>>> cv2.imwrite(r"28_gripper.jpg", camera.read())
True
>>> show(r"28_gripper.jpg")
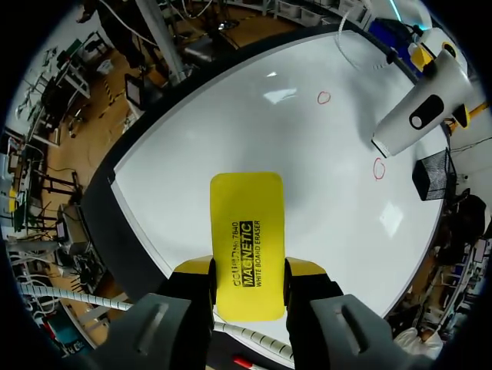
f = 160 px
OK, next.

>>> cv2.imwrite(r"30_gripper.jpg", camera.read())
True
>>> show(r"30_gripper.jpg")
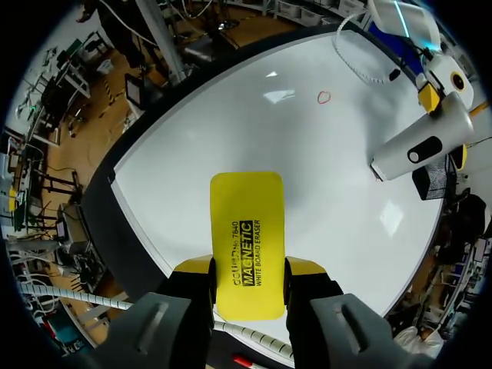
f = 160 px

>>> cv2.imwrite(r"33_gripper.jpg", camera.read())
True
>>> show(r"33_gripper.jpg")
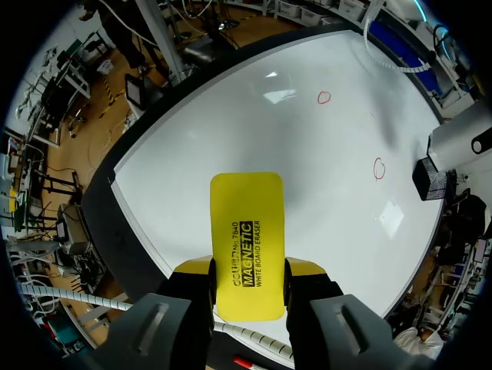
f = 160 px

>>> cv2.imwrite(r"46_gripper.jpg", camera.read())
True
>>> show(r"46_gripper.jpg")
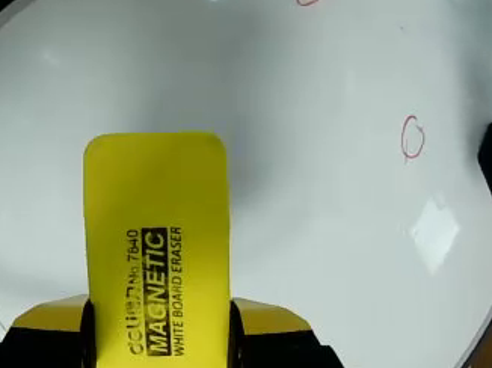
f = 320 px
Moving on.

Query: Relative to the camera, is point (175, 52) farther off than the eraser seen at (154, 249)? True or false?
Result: true
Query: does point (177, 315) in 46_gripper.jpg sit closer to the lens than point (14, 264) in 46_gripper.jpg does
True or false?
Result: true
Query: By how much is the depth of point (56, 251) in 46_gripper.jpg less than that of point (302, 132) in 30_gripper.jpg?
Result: 1.6 in
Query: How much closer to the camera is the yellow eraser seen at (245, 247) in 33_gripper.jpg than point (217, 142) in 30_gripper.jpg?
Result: 5.0 in
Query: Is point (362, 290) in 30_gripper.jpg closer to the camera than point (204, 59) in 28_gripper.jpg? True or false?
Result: true
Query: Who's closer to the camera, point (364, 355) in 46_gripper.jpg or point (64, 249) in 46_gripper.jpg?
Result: point (64, 249) in 46_gripper.jpg
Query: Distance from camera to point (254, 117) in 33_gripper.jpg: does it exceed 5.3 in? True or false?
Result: true
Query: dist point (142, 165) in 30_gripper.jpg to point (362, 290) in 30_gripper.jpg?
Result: 16.5 in
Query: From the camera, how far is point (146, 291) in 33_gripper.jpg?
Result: 7.5 in
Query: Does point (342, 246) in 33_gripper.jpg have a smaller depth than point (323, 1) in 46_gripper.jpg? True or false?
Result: true
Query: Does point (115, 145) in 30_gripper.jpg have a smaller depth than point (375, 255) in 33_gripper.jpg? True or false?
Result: false
